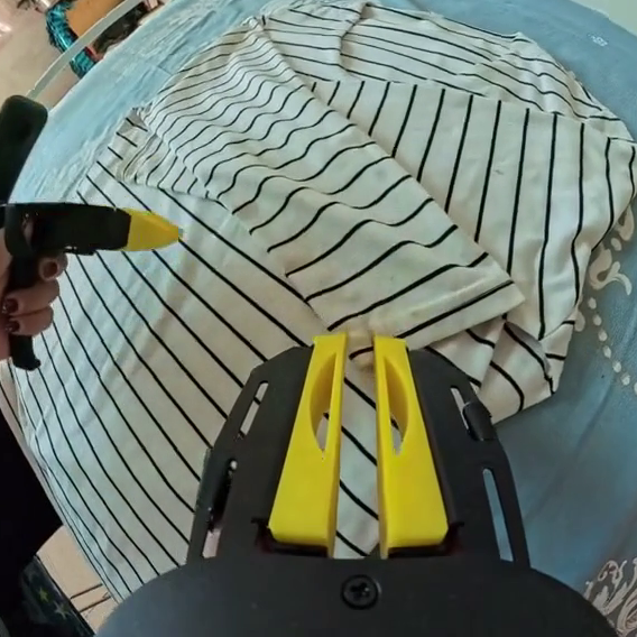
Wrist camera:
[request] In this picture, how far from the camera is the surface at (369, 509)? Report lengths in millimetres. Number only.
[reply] 216
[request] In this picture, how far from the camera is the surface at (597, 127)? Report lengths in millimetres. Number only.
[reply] 247
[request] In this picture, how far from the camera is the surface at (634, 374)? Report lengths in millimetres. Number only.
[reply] 190
